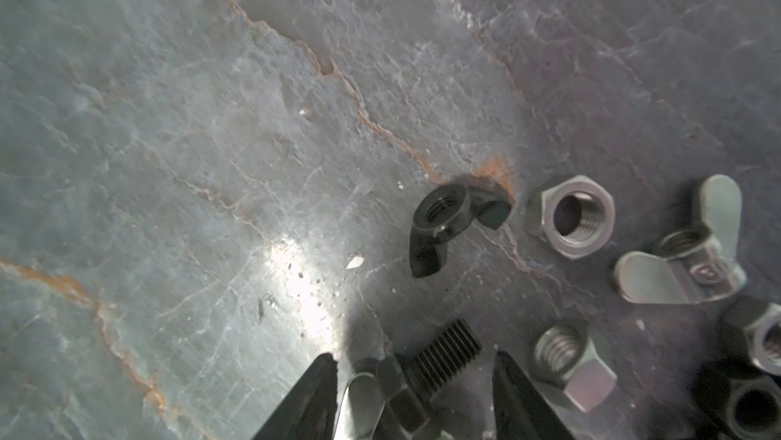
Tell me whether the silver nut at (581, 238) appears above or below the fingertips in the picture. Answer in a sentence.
In the picture, the silver nut at (581, 238) is above the fingertips.
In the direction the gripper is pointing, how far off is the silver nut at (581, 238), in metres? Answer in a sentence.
Ignoring sideways offset, the silver nut at (581, 238) is ahead of the fingertips along the tool axis by 0.025 m.
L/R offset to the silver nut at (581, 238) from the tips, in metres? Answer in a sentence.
Compared with the fingertips, the silver nut at (581, 238) sits off to the side by 0.057 m right.
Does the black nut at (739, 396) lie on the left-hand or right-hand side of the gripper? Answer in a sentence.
Measured against the claw, the black nut at (739, 396) lies right.
